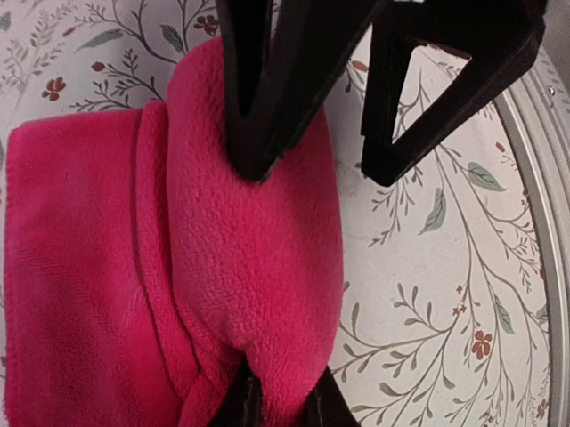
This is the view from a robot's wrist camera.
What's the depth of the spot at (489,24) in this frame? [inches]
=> Its depth is about 2.8 in.
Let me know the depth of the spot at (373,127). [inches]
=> Close to 4.3 in.
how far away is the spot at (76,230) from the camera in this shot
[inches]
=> The camera is 4.0 in from the spot at (76,230).
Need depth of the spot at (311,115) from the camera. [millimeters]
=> 61 mm, roughly.
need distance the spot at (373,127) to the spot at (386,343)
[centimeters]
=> Just about 9.2 cm.
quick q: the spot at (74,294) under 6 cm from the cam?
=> No
